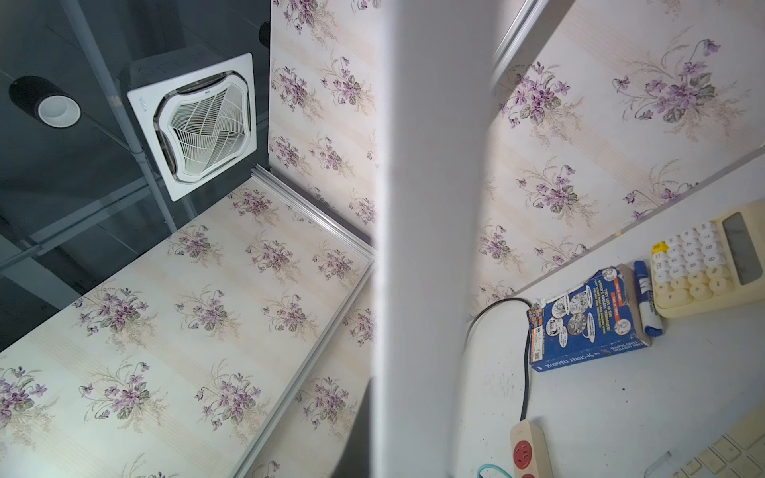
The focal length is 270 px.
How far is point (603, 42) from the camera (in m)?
0.444
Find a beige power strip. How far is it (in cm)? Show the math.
Pixel: (524, 453)
Endpoints: (513, 451), (547, 448)
Span in the image = √((547 − 513)² + (451 − 448)²) = 34 px
Actual span ≈ 5.0 cm
Distance = focal length × actual span / span in the image = 270 × 5.0 / 34 = 39.7 cm
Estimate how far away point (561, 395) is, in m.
0.448
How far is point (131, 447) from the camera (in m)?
0.562
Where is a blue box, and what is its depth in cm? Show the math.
Pixel: (585, 324)
Endpoints: (531, 331), (638, 304)
Span in the image = √((638 − 531)² + (331 − 304)²) = 110 px
Actual span ≈ 18.9 cm
Distance = focal length × actual span / span in the image = 270 × 18.9 / 110 = 46.4 cm
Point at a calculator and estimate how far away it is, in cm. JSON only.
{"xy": [683, 259], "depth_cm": 36.8}
